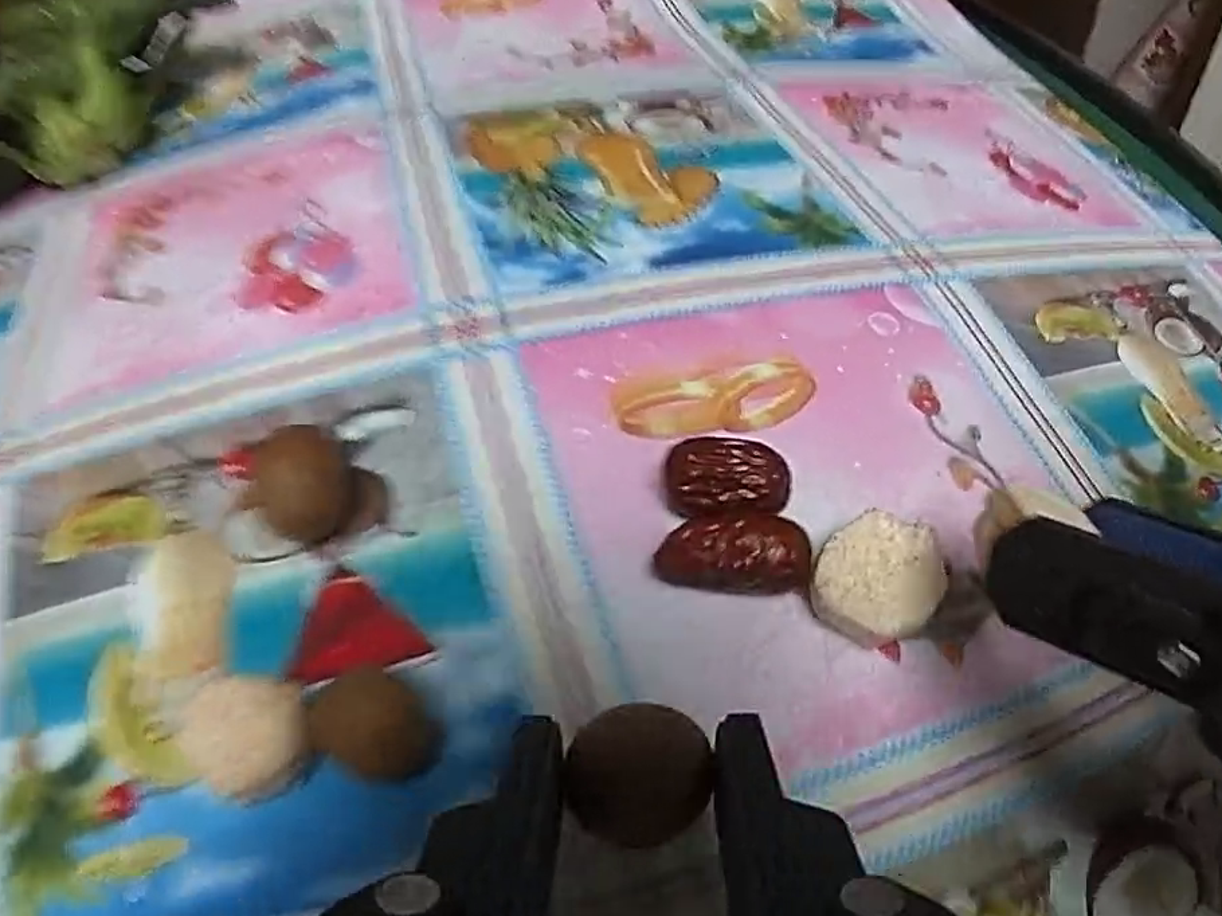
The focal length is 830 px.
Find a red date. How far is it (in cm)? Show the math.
Location: (733, 551)
Edge pixels: (655, 551), (811, 551)
Apparent span = 811 - 655 = 156 px
True span: about 3.1 cm
Distance = focal length * true span / apparent span = 830 * 3.1 / 156 = 16.5 cm
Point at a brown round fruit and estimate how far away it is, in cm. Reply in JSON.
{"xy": [637, 763], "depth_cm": 11.6}
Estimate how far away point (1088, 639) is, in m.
0.101
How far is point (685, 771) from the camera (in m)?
0.116
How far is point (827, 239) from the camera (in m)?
0.242
